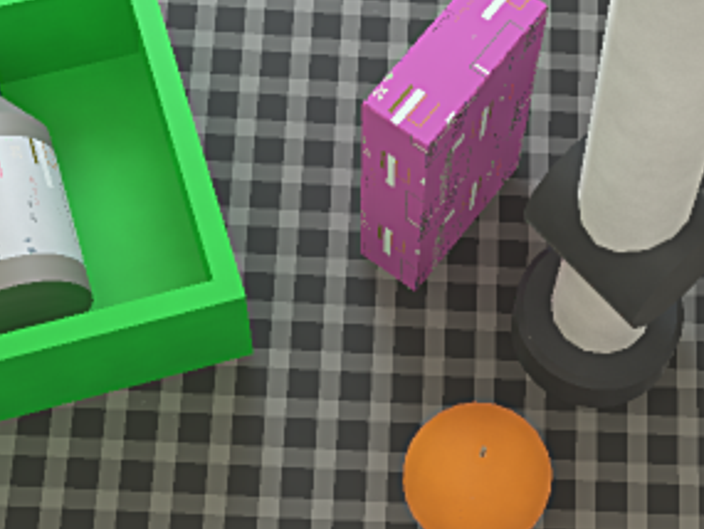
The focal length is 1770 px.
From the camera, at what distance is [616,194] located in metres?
0.732

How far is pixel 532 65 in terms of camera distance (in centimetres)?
86.9

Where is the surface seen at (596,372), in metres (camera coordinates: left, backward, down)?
(-0.123, -0.889, 0.054)

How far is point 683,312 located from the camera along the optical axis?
0.906m

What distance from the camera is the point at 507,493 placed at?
83.4 centimetres

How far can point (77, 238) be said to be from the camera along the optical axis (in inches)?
37.52

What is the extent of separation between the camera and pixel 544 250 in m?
0.920

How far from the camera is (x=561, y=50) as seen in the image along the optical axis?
100.6 cm

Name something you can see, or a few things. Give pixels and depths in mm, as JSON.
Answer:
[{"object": "box", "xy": [448, 127], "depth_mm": 806}]

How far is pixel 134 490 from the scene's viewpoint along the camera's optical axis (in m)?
0.899

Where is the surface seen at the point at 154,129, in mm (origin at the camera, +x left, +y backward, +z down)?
(106, -980, -72)
